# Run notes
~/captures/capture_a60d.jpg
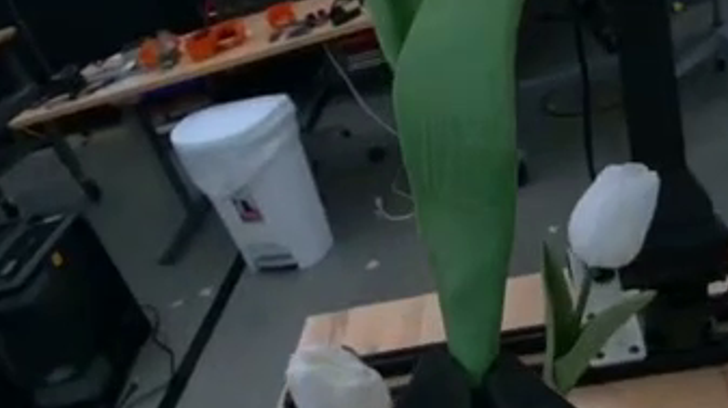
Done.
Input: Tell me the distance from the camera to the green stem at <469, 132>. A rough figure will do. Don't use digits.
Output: Ten centimetres
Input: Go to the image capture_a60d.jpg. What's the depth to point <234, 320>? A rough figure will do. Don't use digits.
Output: Two hundred fifty-four centimetres
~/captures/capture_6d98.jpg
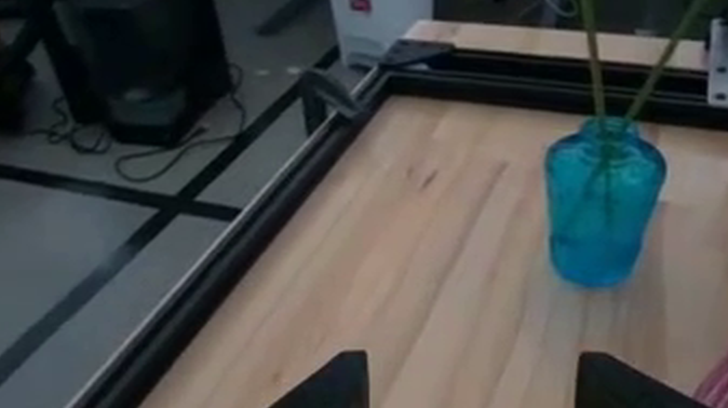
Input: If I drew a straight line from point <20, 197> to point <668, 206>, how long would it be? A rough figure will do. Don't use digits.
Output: Two hundred fifteen centimetres
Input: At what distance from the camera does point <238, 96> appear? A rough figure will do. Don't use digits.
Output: Two hundred sixty-six centimetres
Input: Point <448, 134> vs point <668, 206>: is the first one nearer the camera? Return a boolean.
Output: False
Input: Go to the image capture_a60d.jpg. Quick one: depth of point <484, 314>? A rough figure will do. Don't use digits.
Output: Ten centimetres
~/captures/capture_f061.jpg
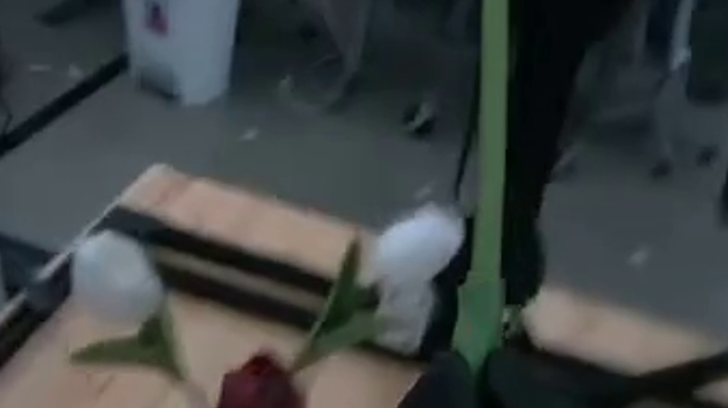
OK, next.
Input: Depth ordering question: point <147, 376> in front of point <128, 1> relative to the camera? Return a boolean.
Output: True
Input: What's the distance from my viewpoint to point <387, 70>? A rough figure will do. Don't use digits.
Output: Three hundred eighteen centimetres
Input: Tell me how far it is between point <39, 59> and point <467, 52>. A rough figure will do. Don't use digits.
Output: One hundred seventy-five centimetres
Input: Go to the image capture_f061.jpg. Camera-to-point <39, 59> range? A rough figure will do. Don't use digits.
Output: Two hundred seventy centimetres
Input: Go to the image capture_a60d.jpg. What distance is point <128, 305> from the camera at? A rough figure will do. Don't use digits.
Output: Two hundred fifty-four centimetres
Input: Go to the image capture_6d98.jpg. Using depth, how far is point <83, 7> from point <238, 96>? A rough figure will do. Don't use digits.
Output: Sixty-two centimetres
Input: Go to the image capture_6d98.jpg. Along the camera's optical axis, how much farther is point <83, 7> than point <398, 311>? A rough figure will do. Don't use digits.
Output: One hundred seventy-seven centimetres
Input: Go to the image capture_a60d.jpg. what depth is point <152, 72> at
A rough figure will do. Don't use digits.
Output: Two hundred eighty-four centimetres
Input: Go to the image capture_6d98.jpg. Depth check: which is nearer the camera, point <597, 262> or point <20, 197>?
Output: Point <597, 262>
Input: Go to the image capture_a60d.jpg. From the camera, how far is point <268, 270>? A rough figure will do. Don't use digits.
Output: Two hundred seventy-six centimetres
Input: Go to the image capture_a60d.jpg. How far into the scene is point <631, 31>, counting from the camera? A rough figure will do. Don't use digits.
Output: Fifty-one centimetres
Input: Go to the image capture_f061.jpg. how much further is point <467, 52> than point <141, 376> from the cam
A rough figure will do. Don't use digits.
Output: Two hundred sixty-three centimetres
